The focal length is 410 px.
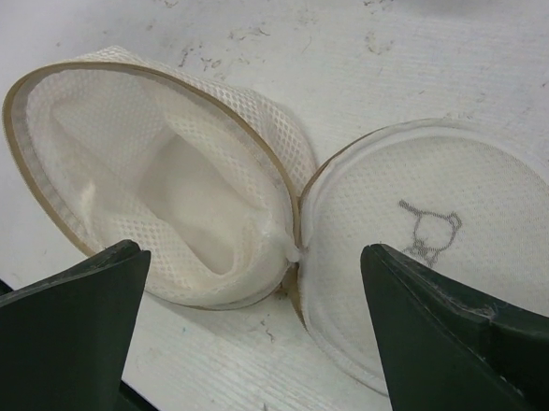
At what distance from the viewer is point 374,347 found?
0.231 metres

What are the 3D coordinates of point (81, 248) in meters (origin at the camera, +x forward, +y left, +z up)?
(0.257, 0.124, -0.028)

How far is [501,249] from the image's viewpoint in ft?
0.753

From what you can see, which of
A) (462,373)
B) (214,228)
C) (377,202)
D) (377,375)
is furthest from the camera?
(214,228)

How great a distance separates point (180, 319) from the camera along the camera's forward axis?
28.3 cm

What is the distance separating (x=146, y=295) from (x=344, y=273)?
0.489ft

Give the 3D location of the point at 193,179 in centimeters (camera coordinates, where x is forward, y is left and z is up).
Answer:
(32.2, 6.5, 2.1)

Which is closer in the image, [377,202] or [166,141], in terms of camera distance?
[377,202]

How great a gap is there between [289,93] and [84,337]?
261 millimetres

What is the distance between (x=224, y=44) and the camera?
365 mm

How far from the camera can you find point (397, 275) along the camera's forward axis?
0.377ft

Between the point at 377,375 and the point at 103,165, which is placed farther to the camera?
the point at 103,165

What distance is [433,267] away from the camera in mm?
238

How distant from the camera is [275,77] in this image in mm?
330

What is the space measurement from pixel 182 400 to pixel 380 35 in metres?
0.296

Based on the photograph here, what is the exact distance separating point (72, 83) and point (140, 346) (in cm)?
18.3

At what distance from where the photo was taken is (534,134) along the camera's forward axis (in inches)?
9.66

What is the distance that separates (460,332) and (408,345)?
3.0 cm

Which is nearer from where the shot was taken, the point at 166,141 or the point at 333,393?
the point at 333,393

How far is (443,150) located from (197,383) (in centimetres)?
21.8

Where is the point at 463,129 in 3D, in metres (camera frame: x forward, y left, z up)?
(0.261, -0.120, 0.049)

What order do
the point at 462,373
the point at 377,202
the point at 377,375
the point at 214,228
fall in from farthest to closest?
the point at 214,228 → the point at 377,202 → the point at 377,375 → the point at 462,373

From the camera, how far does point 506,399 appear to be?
0.066 meters
